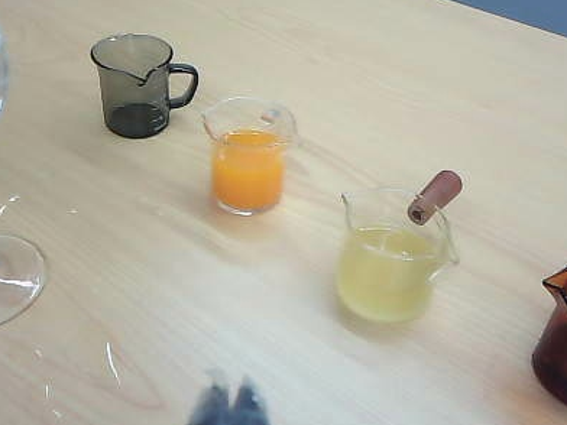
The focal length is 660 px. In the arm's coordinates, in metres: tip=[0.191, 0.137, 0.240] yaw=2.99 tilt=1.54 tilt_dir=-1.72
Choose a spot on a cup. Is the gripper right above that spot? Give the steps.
Cup: pixel (133, 62)
Spot straight below the gripper: below the image
Gap right in the image: about -0.110 m
Gap up in the image: about 0.397 m
Image right, in the arm's axes = (cos(yaw), sin(yaw)) = (cos(2.99), sin(2.99)) = (-0.989, 0.151)
Image up, in the arm's axes = (-sin(yaw), cos(yaw)) = (-0.151, -0.989)
Move = gap right * image right + gap up * image up = -0.110 * (-0.989, 0.151) + 0.397 * (-0.151, -0.989) = (0.049, -0.409) m
New position = tip + move = (0.191, 0.137) + (0.049, -0.409) = (0.240, -0.272) m
Length of the move = sqrt(0.049^2 + (-0.409)^2) = 0.412 m
Lined up (within 0.02 m)? 0.412 >= 0.02, so no
